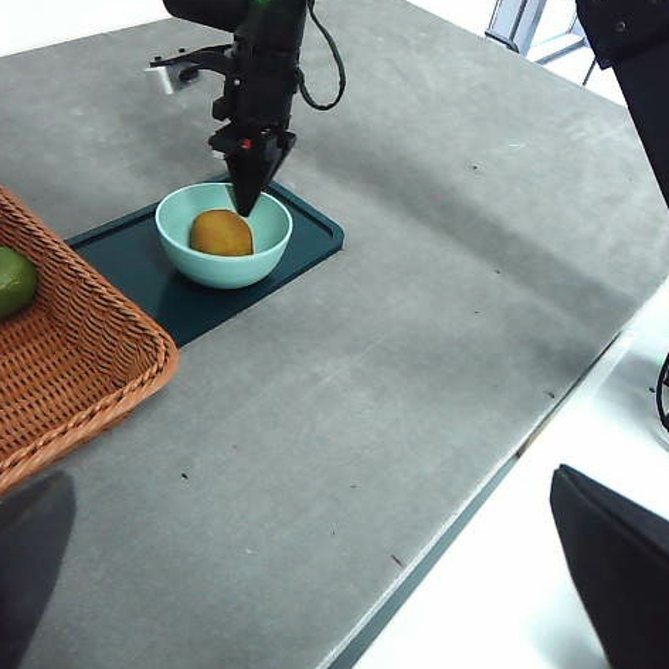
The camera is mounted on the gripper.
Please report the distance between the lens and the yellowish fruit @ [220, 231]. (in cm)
57.1 cm
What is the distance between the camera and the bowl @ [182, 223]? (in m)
0.600 m
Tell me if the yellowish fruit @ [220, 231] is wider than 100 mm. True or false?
False
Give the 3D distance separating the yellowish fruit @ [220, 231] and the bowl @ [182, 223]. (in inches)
2.0 in
